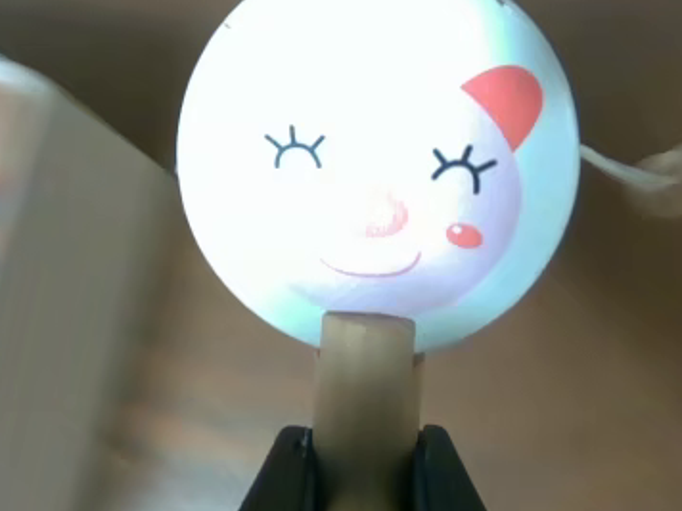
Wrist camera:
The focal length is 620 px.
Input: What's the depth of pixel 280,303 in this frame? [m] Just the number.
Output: 0.086
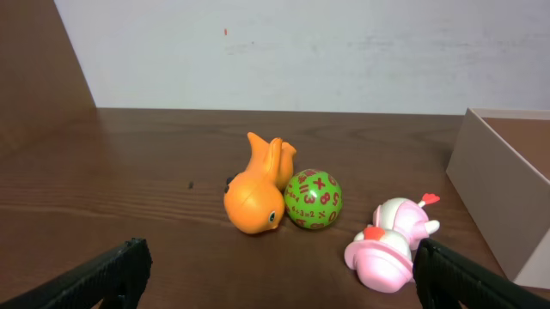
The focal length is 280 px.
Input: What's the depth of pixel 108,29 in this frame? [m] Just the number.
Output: 0.607
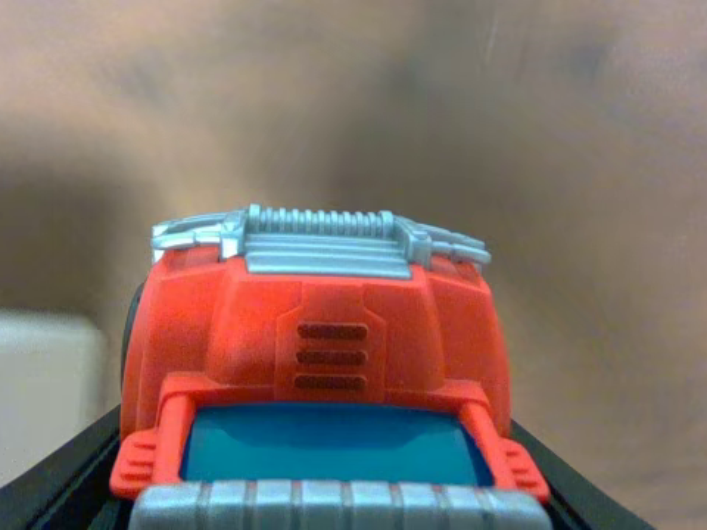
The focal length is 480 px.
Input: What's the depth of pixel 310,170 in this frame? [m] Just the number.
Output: 0.238
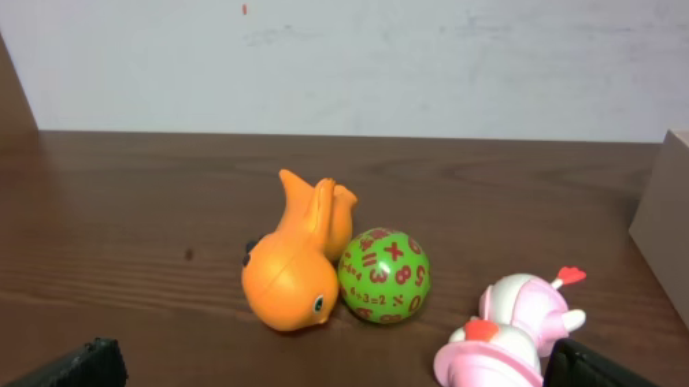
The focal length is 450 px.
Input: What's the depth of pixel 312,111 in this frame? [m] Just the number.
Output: 0.630
